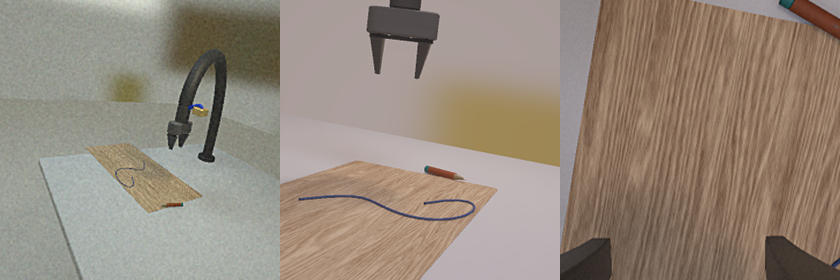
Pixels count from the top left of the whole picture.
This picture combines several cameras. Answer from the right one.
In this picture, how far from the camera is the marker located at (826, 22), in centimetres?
28.4
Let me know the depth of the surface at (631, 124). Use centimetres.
31.4
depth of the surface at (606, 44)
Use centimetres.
30.3
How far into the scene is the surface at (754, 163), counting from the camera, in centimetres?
31.7
